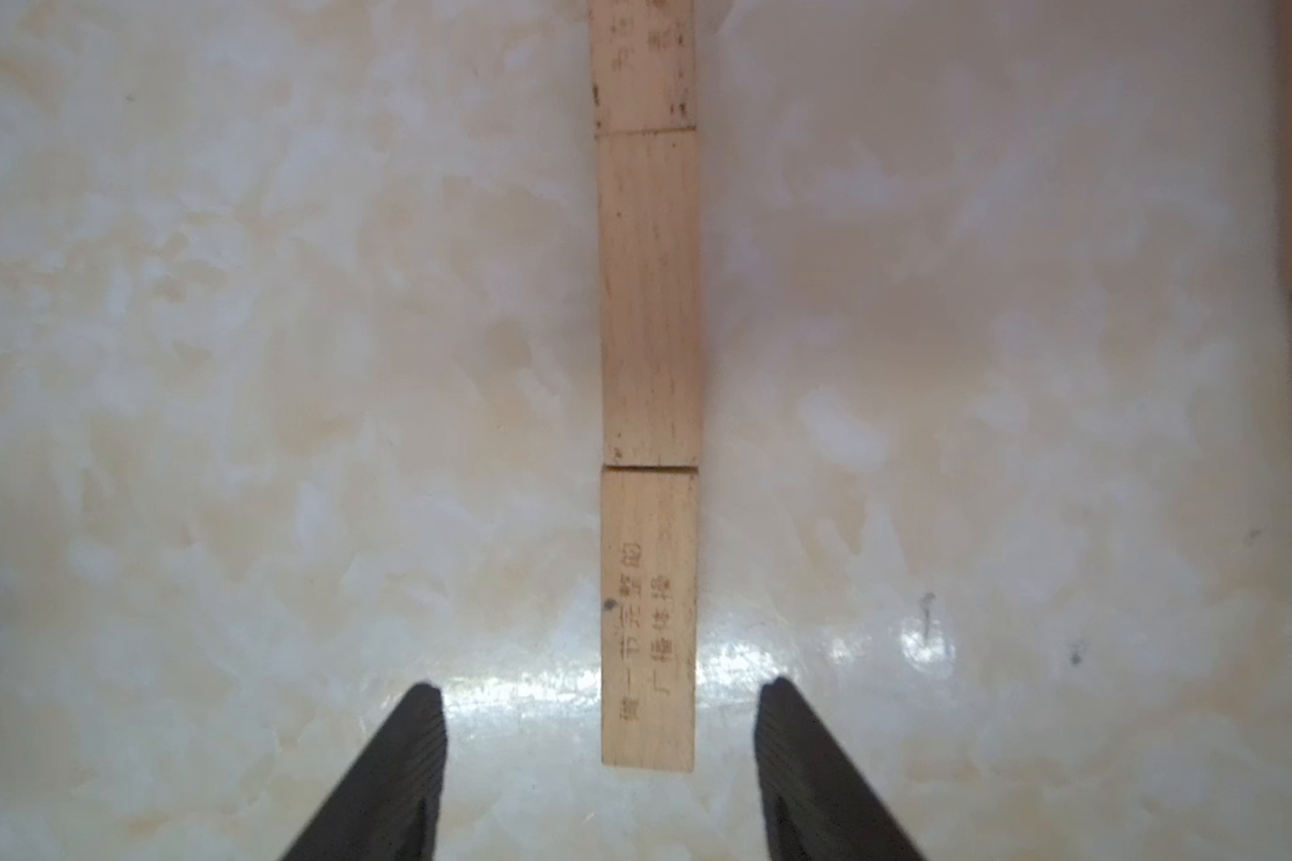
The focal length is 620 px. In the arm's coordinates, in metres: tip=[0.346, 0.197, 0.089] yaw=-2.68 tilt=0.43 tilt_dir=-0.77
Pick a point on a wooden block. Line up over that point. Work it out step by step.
Wooden block: at (647, 497)
Where the gripper would land: (629, 566)
Offset right in the image: about 0.005 m
Offset up in the image: about 0.017 m
Image right, in the arm's axes = (cos(yaw), sin(yaw)) = (cos(-2.68), sin(-2.68)) = (-0.895, -0.445)
Image up, in the arm's axes = (-sin(yaw), cos(yaw)) = (0.445, -0.895)
Move = offset right * image right + offset up * image up = 0.005 * (-0.895, -0.445) + 0.017 * (0.445, -0.895) = (0.003, -0.017) m
New position = tip + move = (0.346, 0.197) + (0.003, -0.017) = (0.349, 0.180) m
Length of the move = sqrt(0.003^2 + (-0.017)^2) = 0.017 m
Lined up before the move (within 0.02 m)? 0.017 < 0.02, so yes
